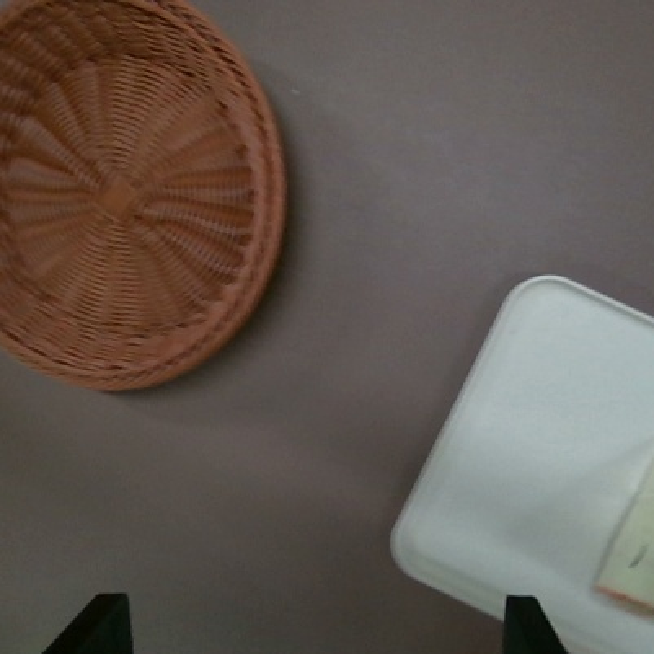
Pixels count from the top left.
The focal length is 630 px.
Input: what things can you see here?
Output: a round brown woven basket, a white tray, a pale yellowish object on the tray, and the dark tips of a gripper.
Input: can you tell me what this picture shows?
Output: it's a view from above of a grayish surface with an empty brown wicker basket at the upper left and a white tray at the lower right holding a pale yellowish object that's partly cut off, with two black gripper tips at the bottom edge.
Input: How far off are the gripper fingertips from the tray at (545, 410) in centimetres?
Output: Approx. 36.3 cm.
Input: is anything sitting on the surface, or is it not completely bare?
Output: yes, there are things sitting on it.
